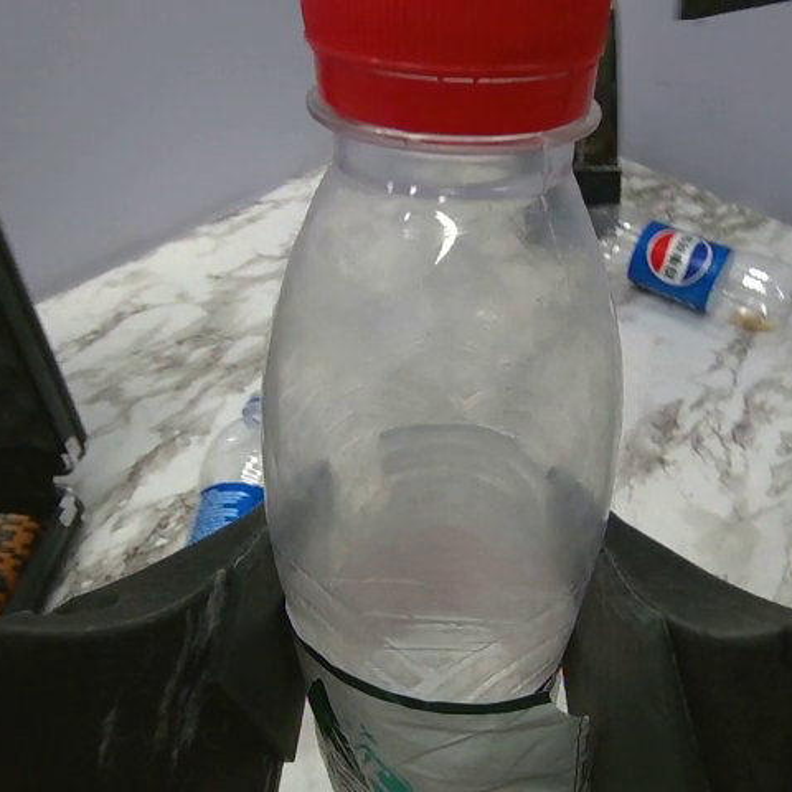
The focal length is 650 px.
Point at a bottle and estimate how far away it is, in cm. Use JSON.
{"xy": [748, 289], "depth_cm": 54.8}
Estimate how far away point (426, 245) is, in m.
0.073
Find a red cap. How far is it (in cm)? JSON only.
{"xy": [436, 66], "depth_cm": 6.6}
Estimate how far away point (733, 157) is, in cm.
72.1
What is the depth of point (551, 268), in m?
0.076
